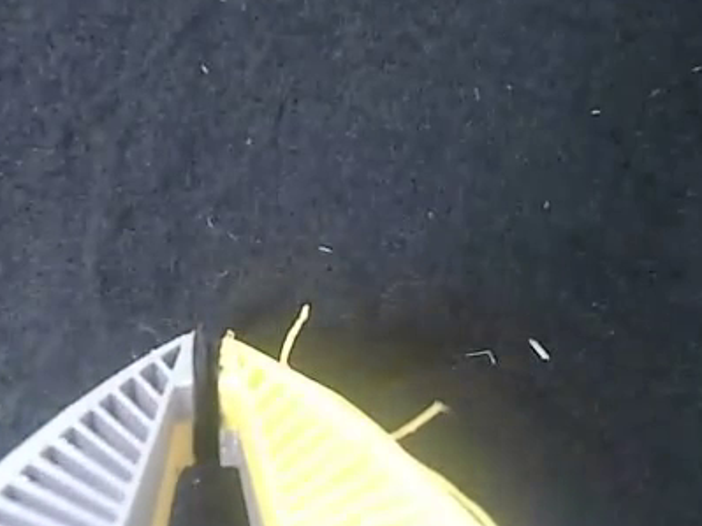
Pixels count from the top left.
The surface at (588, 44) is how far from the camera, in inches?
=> 5.6 in.
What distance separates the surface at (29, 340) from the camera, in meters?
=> 0.130 m.
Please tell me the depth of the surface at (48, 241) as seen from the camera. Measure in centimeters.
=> 13.0 cm.
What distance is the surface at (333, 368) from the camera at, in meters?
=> 0.135 m.
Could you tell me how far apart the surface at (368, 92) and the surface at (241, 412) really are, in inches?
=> 2.4 in.
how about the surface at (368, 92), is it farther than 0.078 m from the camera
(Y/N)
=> Y.
